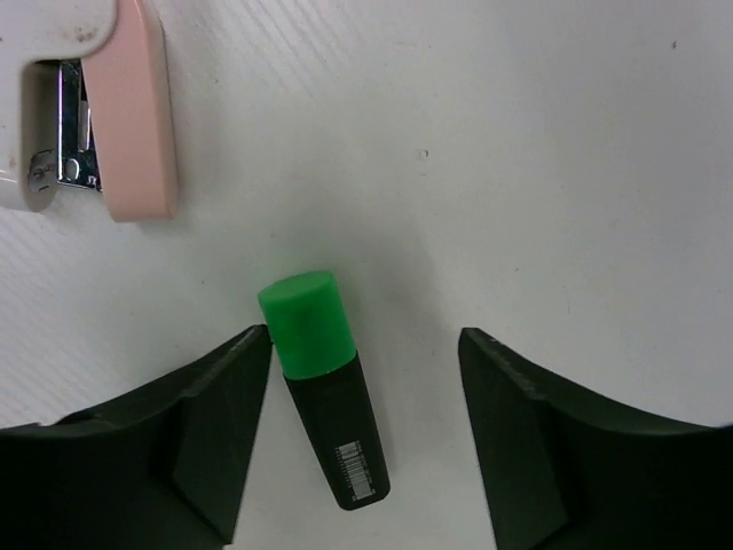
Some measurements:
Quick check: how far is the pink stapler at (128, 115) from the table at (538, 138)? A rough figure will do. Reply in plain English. About 0.13 m.
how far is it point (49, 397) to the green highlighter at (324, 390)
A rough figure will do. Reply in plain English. I get 0.09 m.
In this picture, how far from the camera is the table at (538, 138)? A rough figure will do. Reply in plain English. Depth: 0.16 m.
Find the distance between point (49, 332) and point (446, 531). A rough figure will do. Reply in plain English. Somewhere around 0.19 m.
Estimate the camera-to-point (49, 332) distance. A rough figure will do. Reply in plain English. The depth is 0.15 m.
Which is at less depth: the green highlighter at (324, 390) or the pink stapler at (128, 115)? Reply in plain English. The pink stapler is in front.
